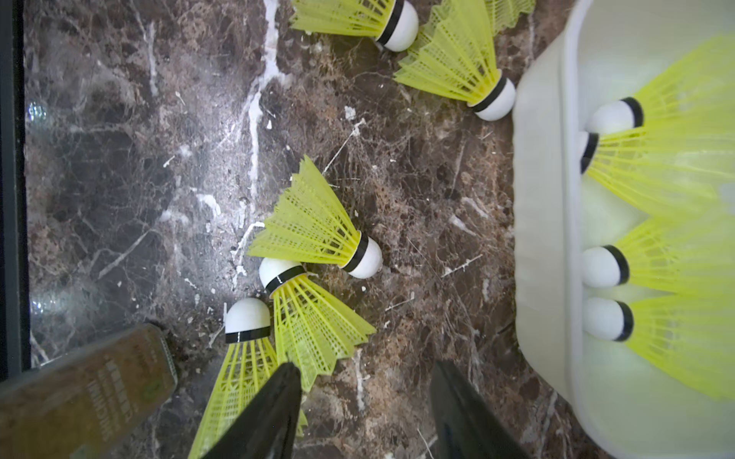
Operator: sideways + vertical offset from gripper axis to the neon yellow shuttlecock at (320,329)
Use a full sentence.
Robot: The gripper should go 1.0 inches to the left and 0.9 inches down.
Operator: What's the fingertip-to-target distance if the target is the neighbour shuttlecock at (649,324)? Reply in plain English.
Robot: Straight-line range from the fingertips to the neighbour shuttlecock at (649,324): 7.9 inches.
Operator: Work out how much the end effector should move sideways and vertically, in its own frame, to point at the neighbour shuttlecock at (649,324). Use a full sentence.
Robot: Move the gripper 7.3 inches to the right and 1.6 inches down.
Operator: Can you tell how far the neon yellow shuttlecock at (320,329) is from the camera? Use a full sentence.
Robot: The camera is separated from the neon yellow shuttlecock at (320,329) by 5.6 inches.
